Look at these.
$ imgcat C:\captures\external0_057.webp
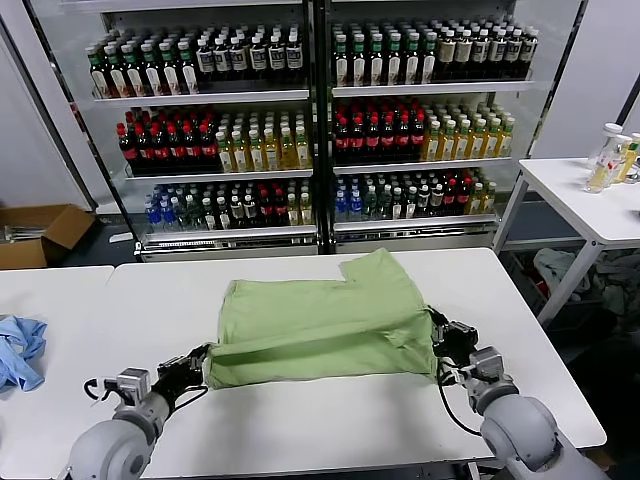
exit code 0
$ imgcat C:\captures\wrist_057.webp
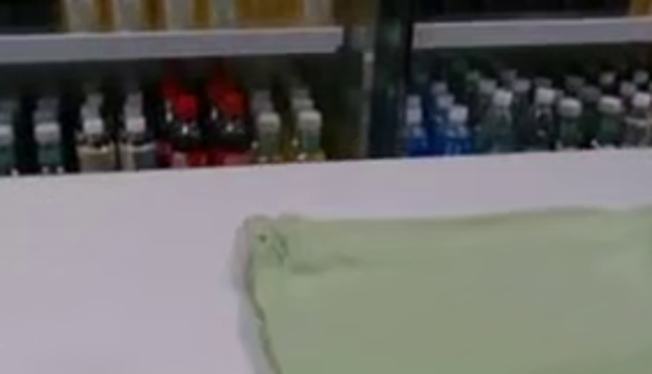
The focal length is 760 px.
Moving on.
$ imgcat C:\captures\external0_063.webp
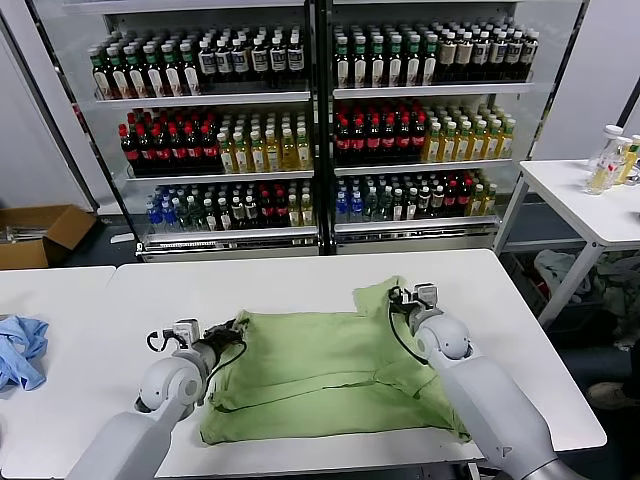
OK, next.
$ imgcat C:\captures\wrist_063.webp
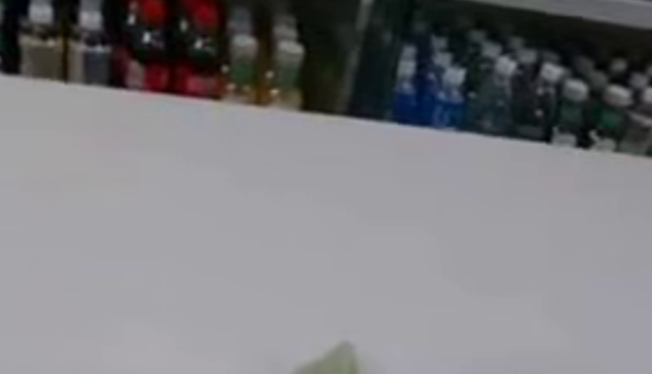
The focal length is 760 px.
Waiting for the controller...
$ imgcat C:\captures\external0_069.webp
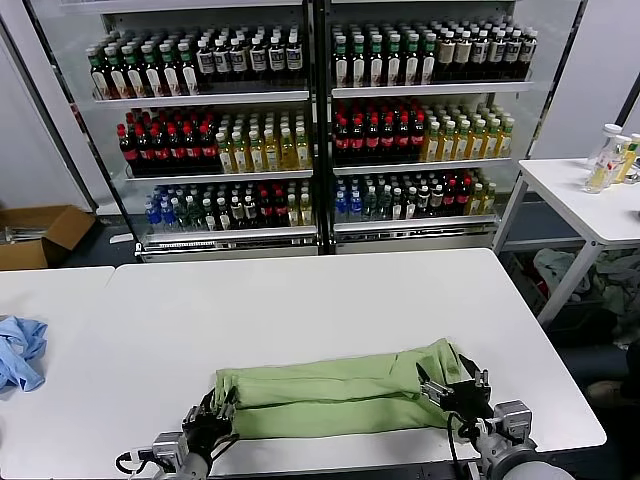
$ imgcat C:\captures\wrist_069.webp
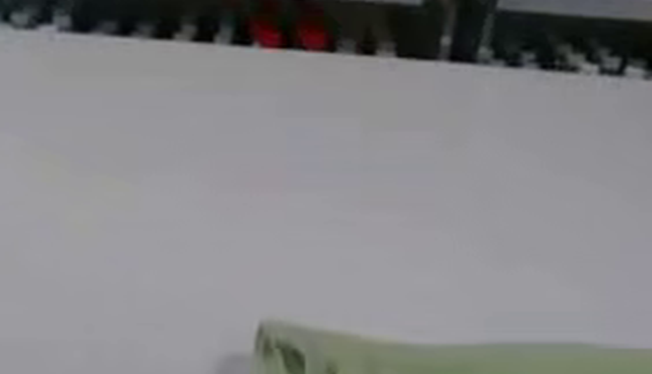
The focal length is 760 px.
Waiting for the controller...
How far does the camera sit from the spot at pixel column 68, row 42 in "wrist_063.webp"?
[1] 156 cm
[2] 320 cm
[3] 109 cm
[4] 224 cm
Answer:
[3]
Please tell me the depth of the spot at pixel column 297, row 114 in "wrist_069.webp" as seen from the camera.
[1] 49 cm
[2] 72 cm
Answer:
[1]
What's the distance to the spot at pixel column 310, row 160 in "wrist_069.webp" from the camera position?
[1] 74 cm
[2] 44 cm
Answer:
[2]
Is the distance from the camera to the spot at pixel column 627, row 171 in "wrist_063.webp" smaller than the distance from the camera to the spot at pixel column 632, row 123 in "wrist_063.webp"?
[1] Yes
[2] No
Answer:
[1]
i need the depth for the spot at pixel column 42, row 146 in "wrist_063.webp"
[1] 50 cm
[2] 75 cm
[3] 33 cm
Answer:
[3]
